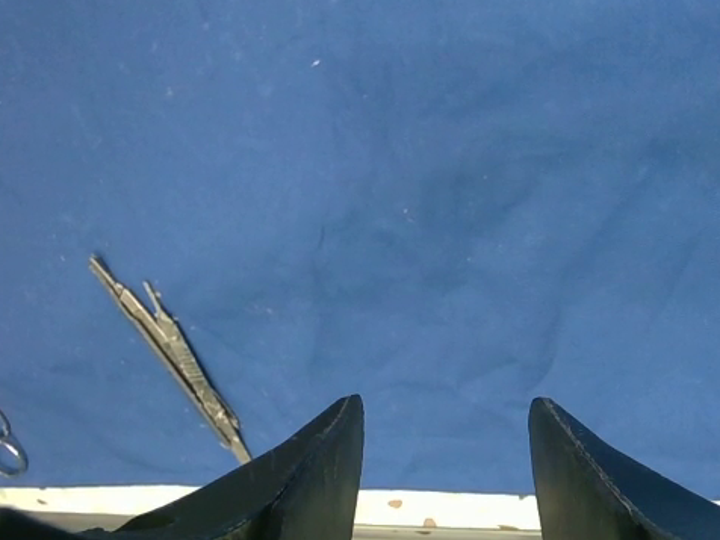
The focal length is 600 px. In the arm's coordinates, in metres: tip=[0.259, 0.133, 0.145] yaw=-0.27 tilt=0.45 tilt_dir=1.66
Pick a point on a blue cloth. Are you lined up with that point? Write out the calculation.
Blue cloth: at (454, 194)
Going straight down, the gripper lands at: (498, 255)
Offset right in the image ≈ -0.019 m
Offset up in the image ≈ 0.027 m
Image right, in the arm's axes = (cos(yaw), sin(yaw)) = (cos(-0.27), sin(-0.27)) = (0.964, -0.267)
Image up, in the arm's axes = (-sin(yaw), cos(yaw)) = (0.267, 0.964)
Move = offset right · image right + offset up · image up = -0.019 · (0.964, -0.267) + 0.027 · (0.267, 0.964) = (-0.011, 0.031) m
New position = tip + move = (0.259, 0.133) + (-0.011, 0.031) = (0.248, 0.164) m
Distance to move = √((-0.011)² + 0.031²) = 0.033 m
Lined up (within 0.02 m)? 0.033 ≥ 0.02, so no
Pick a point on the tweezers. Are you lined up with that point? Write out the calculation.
Tweezers: at (158, 327)
Going straight down, the gripper lands at: (498, 255)
Offset right in the image ≈ -0.176 m
Offset up in the image ≈ -0.047 m
Image right, in the arm's axes = (cos(yaw), sin(yaw)) = (cos(-0.27), sin(-0.27)) = (0.964, -0.267)
Image up, in the arm's axes = (-sin(yaw), cos(yaw)) = (0.267, 0.964)
Move = offset right · image right + offset up · image up = -0.176 · (0.964, -0.267) + (-0.047) · (0.267, 0.964) = (-0.182, 0.002) m
New position = tip + move = (0.259, 0.133) + (-0.182, 0.002) = (0.077, 0.135) m
Distance to move = √((-0.182)² + 0.002²) = 0.182 m
Lined up (within 0.02 m)? 0.182 ≥ 0.02, so no
